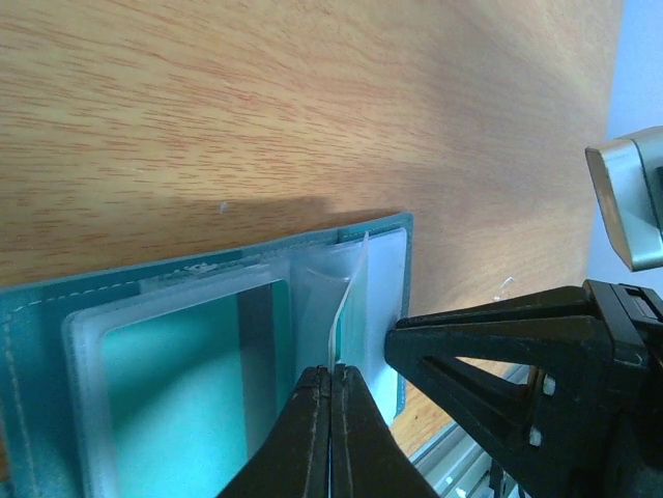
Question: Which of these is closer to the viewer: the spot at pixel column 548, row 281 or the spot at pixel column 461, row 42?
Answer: The spot at pixel column 461, row 42 is closer to the camera.

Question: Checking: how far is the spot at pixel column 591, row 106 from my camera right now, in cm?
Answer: Looks like 47.7 centimeters.

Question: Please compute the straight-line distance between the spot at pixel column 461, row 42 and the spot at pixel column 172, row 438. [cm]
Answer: Somewhere around 22.2 centimeters.

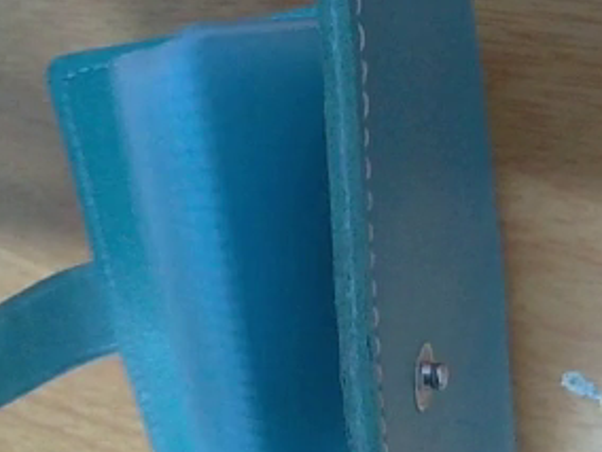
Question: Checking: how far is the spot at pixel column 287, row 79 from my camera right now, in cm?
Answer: Looks like 11.8 centimeters.

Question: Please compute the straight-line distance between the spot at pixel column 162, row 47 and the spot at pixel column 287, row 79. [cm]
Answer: Somewhere around 1.7 centimeters.

